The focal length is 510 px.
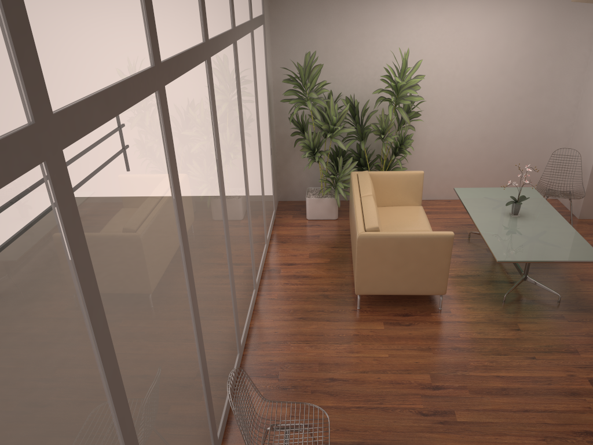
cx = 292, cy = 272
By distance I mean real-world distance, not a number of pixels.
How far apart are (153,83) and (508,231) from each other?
13.1 feet

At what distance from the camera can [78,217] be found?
5.02 feet

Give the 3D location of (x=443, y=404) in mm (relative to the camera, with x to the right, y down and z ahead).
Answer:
(1125, 991, 3822)

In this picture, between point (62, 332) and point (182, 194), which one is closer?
point (62, 332)

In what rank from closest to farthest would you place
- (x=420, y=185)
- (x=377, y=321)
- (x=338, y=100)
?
(x=377, y=321) → (x=420, y=185) → (x=338, y=100)

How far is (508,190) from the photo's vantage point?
605 centimetres

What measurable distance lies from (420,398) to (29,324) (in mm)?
3172

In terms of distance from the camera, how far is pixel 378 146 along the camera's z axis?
703 cm

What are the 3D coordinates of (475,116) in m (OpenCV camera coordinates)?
(2.41, -2.06, 6.75)

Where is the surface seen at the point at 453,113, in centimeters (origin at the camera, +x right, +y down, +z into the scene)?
(213, -209, 675)

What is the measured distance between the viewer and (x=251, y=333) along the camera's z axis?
4685mm

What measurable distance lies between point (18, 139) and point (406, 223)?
482cm

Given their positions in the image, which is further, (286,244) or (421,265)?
(286,244)

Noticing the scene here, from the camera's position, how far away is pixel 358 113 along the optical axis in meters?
6.36

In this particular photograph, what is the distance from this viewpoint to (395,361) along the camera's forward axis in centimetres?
427

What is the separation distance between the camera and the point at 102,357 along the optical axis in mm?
1690

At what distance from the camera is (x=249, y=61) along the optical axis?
4.80 m

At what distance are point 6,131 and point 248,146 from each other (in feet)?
11.8

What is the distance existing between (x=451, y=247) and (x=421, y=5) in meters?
3.38

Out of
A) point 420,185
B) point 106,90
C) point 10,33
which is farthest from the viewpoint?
point 420,185

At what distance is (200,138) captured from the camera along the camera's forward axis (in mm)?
2978

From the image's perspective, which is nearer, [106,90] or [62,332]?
[62,332]

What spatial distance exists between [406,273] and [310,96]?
2.54 meters
